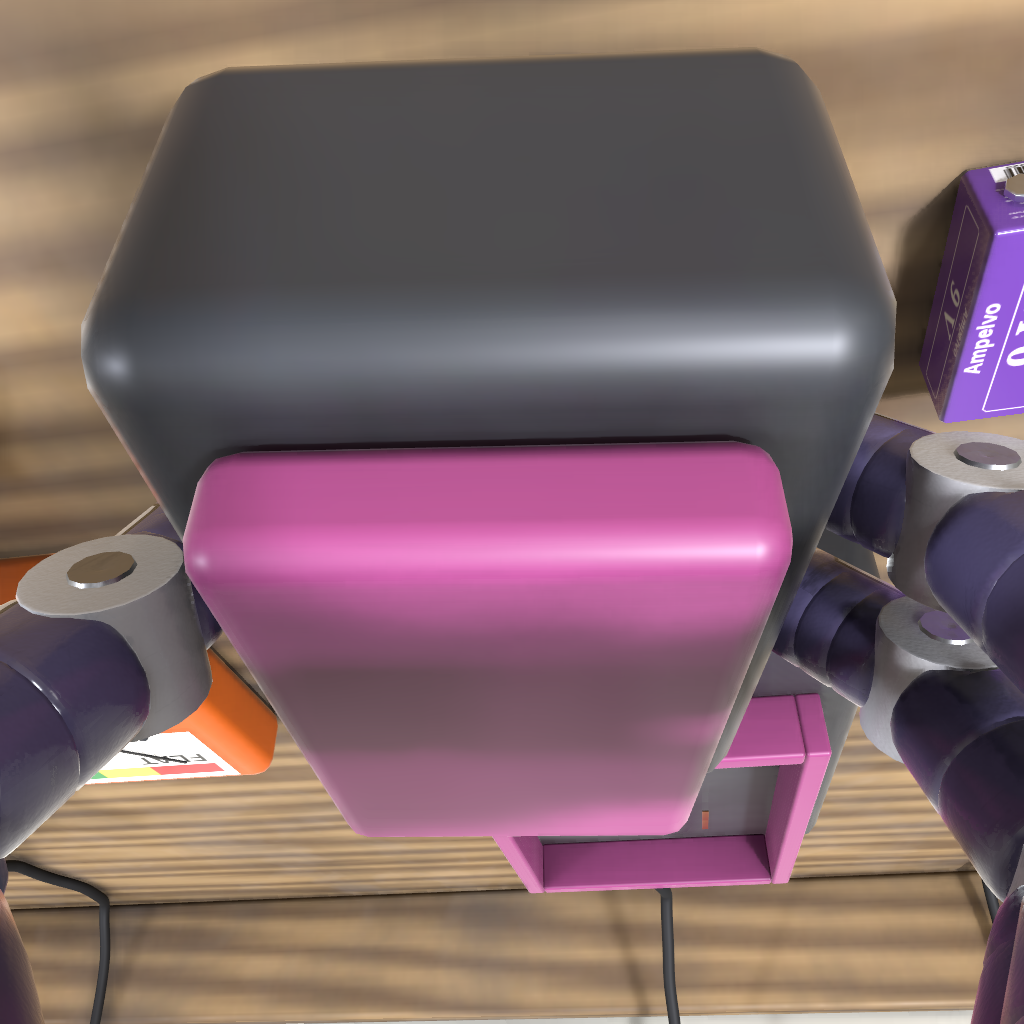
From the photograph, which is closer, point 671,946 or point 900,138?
point 900,138

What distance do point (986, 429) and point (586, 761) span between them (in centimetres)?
14.3

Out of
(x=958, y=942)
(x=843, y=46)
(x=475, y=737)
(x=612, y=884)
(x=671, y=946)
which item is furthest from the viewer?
(x=958, y=942)

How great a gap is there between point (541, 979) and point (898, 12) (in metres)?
0.53

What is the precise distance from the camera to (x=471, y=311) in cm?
7.4

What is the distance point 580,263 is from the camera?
7.6 centimetres

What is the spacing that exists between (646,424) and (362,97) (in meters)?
0.05

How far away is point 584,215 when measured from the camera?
0.08 m

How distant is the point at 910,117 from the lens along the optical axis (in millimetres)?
139

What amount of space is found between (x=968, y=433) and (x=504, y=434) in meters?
0.06

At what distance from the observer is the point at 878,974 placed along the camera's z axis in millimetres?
494

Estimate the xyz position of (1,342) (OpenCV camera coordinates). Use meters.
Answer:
(-0.102, -0.034, 0.178)

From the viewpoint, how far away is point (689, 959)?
514mm

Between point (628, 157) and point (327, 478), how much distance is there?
42mm

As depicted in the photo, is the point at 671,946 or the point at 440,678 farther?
the point at 671,946

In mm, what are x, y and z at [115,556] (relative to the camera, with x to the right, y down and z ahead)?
(-47, 5, 106)

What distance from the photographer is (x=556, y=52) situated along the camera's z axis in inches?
5.16

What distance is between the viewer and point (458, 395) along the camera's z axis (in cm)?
7.6

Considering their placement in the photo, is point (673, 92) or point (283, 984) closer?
point (673, 92)

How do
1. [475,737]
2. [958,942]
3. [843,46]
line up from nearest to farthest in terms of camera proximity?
[475,737], [843,46], [958,942]

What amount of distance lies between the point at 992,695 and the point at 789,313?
5.3cm

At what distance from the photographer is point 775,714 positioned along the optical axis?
21.7cm

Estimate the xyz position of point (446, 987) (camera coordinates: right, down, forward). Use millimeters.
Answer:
(-39, 281, 527)
